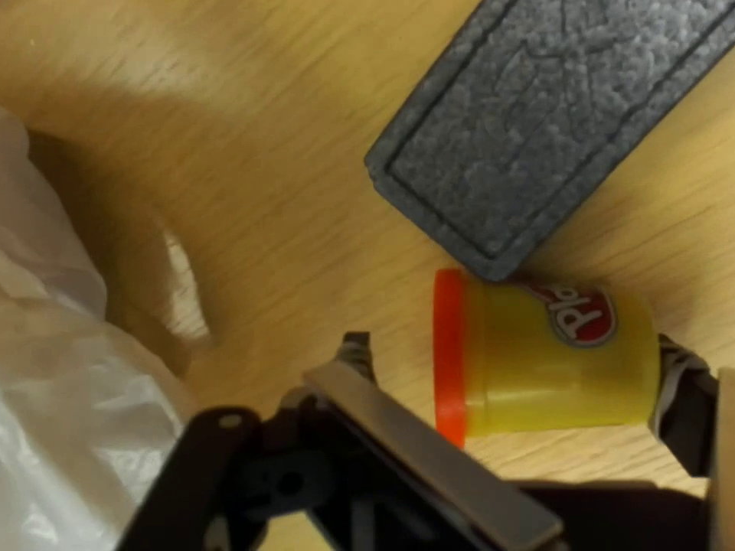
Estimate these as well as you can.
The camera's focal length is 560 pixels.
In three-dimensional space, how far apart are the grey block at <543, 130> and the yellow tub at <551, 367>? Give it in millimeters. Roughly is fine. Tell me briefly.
I'd say 58 mm.
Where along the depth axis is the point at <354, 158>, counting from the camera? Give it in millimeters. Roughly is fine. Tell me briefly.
Maybe 180 mm.
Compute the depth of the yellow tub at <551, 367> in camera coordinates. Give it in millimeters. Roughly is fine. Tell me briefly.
I'd say 136 mm.
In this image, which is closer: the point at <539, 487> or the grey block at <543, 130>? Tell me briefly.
Should be the point at <539, 487>.
